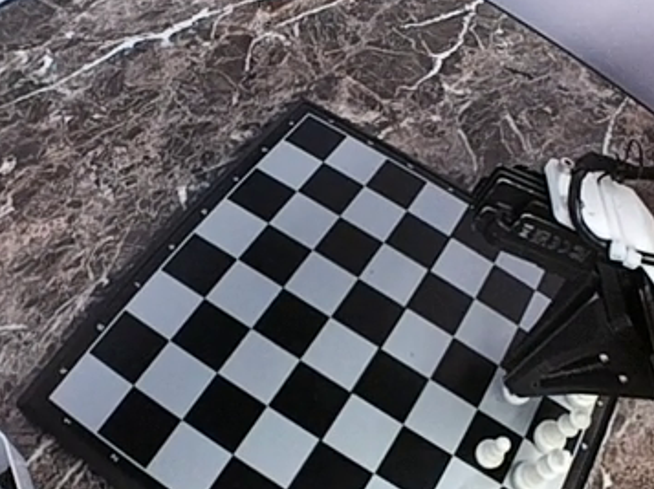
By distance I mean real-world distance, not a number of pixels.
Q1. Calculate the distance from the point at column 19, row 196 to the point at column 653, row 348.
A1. 14.9 inches

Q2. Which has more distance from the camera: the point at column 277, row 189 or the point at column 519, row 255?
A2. The point at column 277, row 189

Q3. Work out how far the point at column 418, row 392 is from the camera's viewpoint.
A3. 13.0 inches

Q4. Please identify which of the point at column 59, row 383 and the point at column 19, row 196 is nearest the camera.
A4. The point at column 59, row 383

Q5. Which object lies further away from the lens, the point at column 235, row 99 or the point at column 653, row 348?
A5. The point at column 235, row 99

